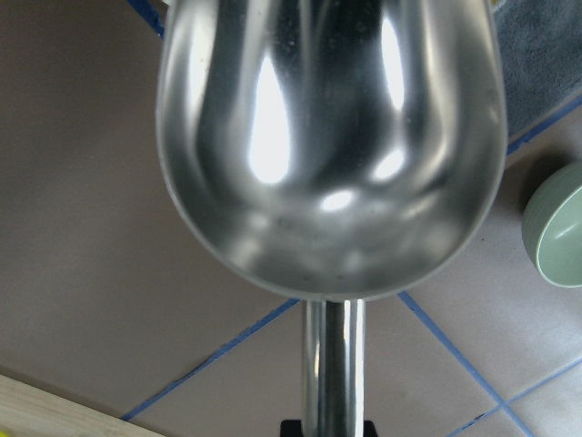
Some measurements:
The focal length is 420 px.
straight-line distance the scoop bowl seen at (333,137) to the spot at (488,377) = 575 millimetres
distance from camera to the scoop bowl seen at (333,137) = 132 millimetres
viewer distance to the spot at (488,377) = 581 millimetres
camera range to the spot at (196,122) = 132 millimetres
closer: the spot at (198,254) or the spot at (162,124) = the spot at (162,124)
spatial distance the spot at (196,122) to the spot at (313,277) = 60 millimetres
